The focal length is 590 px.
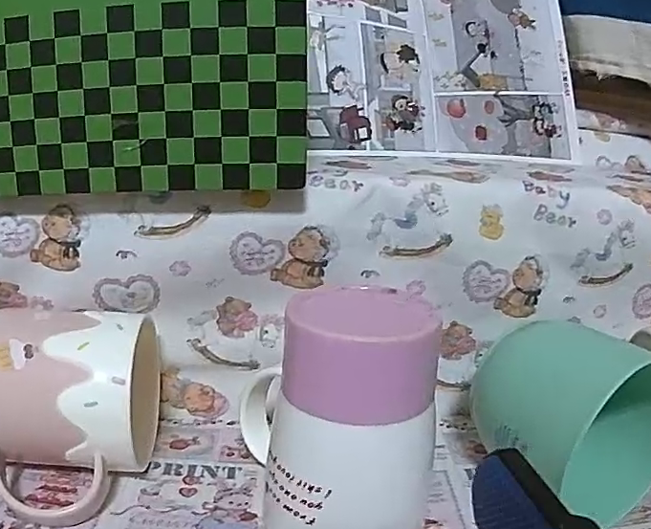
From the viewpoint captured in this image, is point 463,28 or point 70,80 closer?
point 70,80

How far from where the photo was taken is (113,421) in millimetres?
242

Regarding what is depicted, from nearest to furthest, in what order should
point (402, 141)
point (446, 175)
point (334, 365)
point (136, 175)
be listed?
point (334, 365)
point (136, 175)
point (446, 175)
point (402, 141)

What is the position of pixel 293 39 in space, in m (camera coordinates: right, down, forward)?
(-0.012, -0.104, 0.259)

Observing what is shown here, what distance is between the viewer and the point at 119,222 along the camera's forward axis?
0.946 feet

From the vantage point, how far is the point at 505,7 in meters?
0.416

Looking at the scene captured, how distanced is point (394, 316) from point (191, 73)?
142 mm

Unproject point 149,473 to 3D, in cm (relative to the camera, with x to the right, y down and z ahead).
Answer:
(-8.8, 10.9, 28.0)

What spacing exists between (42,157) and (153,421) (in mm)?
153

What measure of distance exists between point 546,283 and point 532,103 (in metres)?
0.156

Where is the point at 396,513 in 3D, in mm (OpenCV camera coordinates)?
(32, 101, 226)

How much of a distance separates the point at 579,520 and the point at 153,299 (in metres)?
0.263

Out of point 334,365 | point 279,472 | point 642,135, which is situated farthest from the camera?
point 642,135

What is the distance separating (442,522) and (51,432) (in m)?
0.189

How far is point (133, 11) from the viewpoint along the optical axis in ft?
0.796

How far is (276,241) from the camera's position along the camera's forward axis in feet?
0.998

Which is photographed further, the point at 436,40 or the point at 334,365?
the point at 436,40

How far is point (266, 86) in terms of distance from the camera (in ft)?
0.867

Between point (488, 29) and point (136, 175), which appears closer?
point (136, 175)

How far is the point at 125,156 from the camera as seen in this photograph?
26.5 cm

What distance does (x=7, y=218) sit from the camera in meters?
0.278

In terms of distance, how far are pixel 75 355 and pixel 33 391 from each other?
0.026 meters

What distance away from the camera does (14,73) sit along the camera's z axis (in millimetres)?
243
